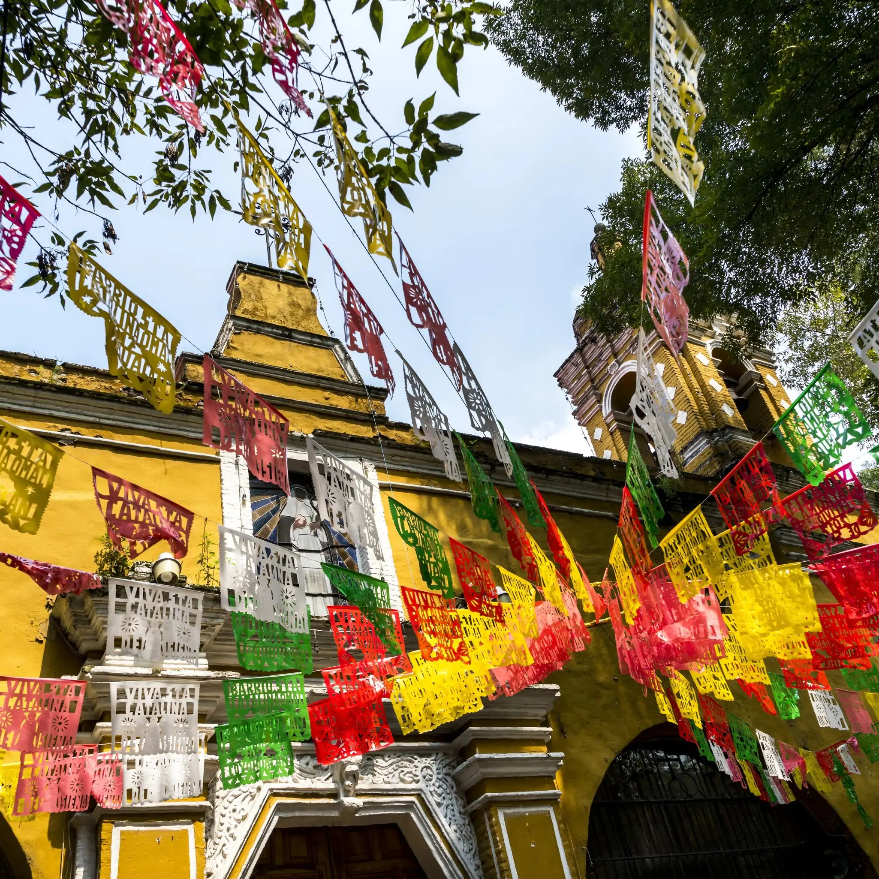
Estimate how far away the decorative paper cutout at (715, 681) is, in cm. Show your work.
Edge pixels: (709, 664), (726, 700)
Real span: about 25.8 cm
Span in the image = sqrt((726 - 709)^2 + (700 - 664)^2) = 40 px
Focal length: about 790 px
Depth = focal length * real span / span in the image = 790 * 25.8 / 40 = 509.6 cm
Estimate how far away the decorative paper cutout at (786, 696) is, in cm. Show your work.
Edge pixels: (780, 673), (790, 720)
Real span: about 36.3 cm
Span in the image = sqrt((790 - 780)^2 + (720 - 673)^2) = 48 px
Depth = focal length * real span / span in the image = 790 * 36.3 / 48 = 597.4 cm
